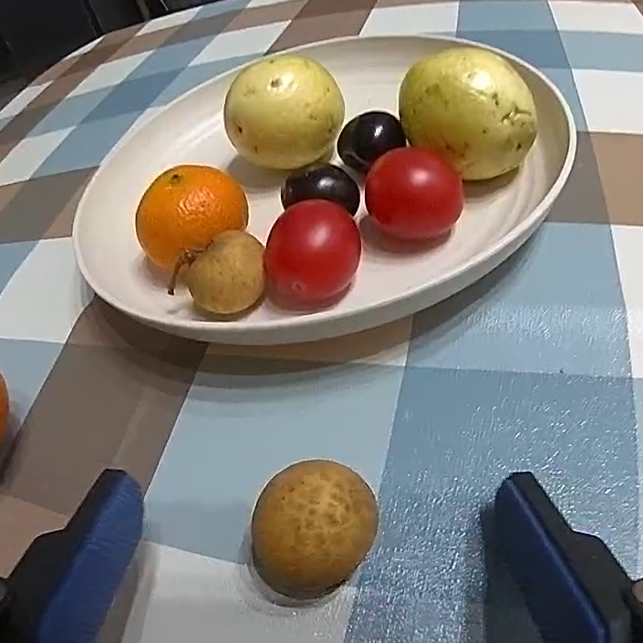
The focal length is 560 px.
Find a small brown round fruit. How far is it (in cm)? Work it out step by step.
Position in the image: (315, 527)
Opposite edges: (259, 494), (361, 563)
Size in pixels = √((361 - 259)² + (563 - 494)²) = 123 px
Actual size ≈ 2.6 cm
Depth = focal length × actual size / size in pixels = 560 × 2.6 / 123 = 11.8 cm
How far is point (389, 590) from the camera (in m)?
0.119
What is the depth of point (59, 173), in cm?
31.4
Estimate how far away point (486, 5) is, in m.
0.334
